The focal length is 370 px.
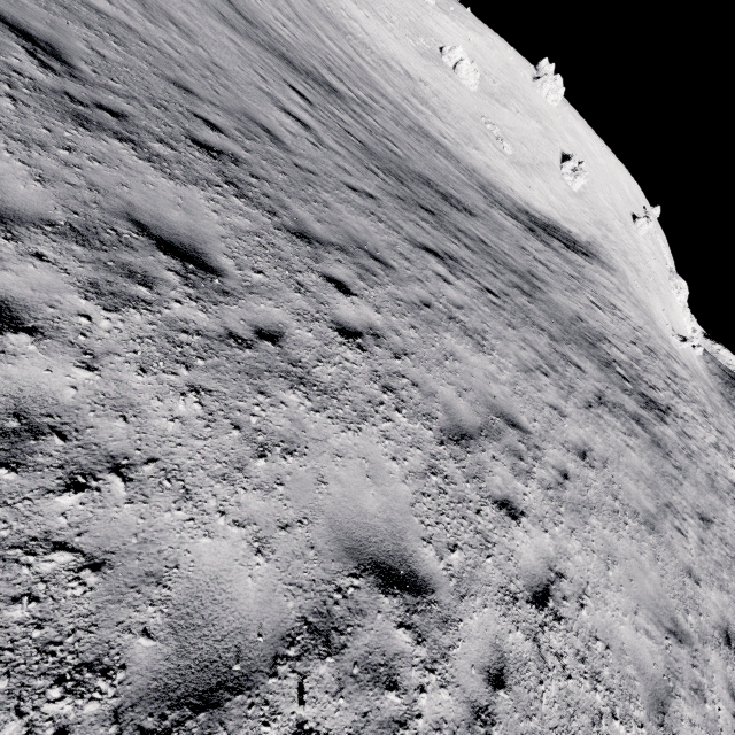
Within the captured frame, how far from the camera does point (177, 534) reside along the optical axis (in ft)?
8.35

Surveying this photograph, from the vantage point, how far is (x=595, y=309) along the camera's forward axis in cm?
2069

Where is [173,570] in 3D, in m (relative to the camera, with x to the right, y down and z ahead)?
(-1.27, 1.33, 2.42)

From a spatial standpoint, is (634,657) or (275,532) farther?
(634,657)

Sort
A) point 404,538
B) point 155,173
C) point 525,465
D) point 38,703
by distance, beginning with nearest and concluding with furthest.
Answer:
point 38,703 < point 404,538 < point 155,173 < point 525,465

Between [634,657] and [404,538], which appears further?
[634,657]

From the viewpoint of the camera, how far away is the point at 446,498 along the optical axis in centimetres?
443

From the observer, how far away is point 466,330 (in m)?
7.96

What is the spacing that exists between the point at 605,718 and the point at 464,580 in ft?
7.28

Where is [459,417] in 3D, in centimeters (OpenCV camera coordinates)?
(143, 77, 567)

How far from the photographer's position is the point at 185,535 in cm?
257

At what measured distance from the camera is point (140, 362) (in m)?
3.12

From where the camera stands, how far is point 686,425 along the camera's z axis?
1656 centimetres

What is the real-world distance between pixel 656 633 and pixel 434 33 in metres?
74.9

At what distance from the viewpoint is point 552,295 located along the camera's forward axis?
1616 cm

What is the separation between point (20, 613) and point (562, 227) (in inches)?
2204

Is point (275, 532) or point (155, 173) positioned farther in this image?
point (155, 173)

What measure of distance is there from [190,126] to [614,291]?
36241mm

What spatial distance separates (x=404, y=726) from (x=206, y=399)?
299cm

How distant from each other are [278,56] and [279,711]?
60.2 ft

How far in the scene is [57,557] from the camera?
2.12 meters

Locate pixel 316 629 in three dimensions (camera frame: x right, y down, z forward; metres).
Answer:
(-0.38, 1.96, 2.74)

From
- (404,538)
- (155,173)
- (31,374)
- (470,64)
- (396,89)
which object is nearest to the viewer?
(31,374)
